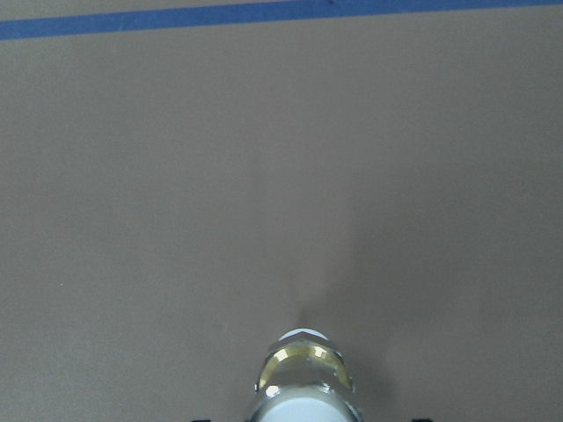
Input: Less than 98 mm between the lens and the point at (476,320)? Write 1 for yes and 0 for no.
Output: 0
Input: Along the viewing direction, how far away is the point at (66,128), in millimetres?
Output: 217 mm.
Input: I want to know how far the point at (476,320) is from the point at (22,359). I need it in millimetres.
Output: The distance is about 239 mm.
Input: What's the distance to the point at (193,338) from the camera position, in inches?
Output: I'd estimate 8.4 in.
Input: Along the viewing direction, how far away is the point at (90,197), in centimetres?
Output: Depth: 21.6 cm.
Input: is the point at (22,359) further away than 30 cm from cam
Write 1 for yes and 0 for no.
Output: 0
